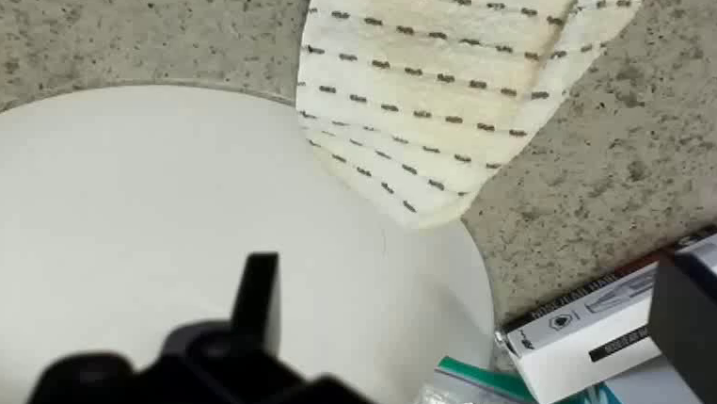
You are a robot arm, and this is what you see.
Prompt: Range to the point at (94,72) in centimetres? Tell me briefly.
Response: Maybe 37.1 cm.

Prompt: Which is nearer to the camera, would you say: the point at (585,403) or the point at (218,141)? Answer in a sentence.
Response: The nearer one is the point at (218,141).

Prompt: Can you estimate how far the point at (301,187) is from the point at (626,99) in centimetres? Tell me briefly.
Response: Around 19.4 cm, point to point.

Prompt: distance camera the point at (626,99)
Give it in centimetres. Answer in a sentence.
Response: It's 40.2 cm away.

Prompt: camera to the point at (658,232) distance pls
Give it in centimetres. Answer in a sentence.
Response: The camera is 43.3 cm from the point at (658,232).

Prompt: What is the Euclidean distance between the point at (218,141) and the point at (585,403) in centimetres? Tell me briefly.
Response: About 28.7 cm, straight-line.

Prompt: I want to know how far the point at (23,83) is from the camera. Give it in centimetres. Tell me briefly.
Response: 36.9 cm or so.

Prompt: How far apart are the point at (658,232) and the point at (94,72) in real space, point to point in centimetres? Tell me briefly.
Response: Best guess: 34.5 cm.

